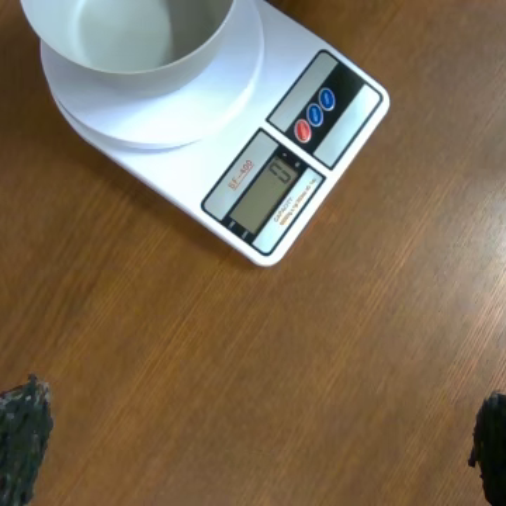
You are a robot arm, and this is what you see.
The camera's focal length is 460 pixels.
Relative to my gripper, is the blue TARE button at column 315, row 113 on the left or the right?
right
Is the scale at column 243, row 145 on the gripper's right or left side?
left
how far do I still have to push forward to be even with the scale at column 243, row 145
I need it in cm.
about 22.9 centimeters
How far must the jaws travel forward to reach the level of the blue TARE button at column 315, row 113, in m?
about 0.249 meters
